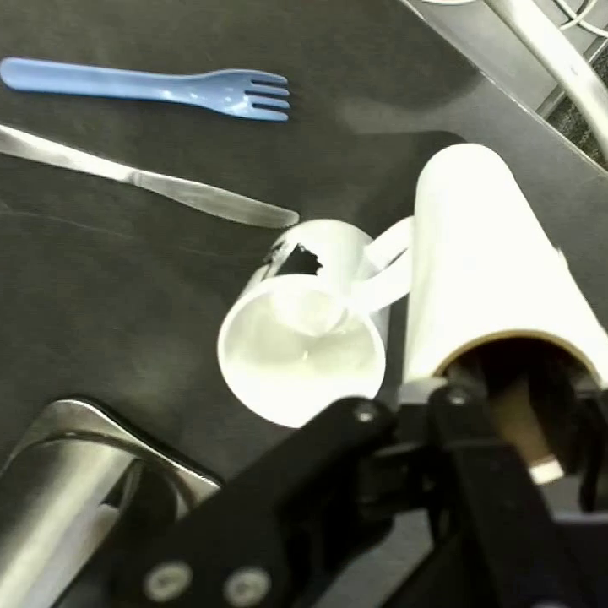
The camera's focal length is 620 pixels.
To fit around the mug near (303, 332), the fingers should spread 3.1 in.
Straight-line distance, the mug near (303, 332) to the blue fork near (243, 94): 5.7 in.
